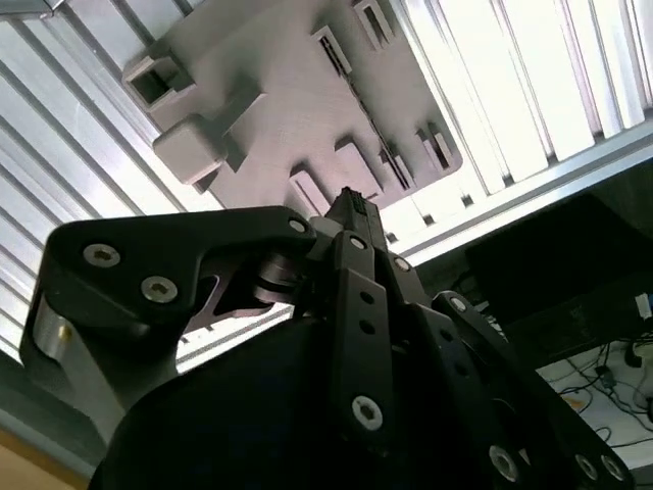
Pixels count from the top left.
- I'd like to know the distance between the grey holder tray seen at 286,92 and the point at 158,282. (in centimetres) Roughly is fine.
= 28
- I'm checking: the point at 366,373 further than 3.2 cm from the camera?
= yes
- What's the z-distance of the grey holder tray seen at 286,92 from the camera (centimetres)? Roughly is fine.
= 33
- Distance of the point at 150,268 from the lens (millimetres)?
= 79
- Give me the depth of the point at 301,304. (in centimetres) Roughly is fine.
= 11
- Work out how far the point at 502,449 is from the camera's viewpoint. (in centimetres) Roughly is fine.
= 7
